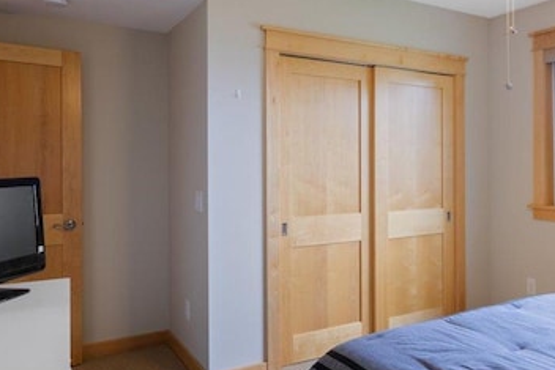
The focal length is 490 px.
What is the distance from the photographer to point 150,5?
3211 mm

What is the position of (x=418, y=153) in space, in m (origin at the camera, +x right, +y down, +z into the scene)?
(1.11, -0.25, 3.69)

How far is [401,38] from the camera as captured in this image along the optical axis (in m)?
3.54

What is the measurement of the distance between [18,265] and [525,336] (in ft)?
6.95

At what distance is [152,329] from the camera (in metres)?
3.92

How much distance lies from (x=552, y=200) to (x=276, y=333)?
2265mm

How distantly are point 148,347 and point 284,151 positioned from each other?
6.07ft

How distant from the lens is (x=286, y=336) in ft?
10.7

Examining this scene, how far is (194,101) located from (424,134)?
5.73 ft

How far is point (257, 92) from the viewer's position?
3.13 meters

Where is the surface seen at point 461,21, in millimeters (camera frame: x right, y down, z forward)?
(1513, -1353, 3784)

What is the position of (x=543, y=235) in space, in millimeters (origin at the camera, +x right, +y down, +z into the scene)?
(2046, 393, 3474)

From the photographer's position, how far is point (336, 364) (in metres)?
1.74

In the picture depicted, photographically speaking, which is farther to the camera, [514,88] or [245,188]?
[514,88]

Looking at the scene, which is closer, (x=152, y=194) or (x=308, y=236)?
(x=308, y=236)

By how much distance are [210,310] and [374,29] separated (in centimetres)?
221

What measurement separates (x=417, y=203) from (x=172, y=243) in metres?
1.90

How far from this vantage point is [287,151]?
10.6ft

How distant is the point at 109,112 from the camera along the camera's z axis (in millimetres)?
3790

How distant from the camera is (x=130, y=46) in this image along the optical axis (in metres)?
3.82

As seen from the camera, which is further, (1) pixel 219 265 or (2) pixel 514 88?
(2) pixel 514 88
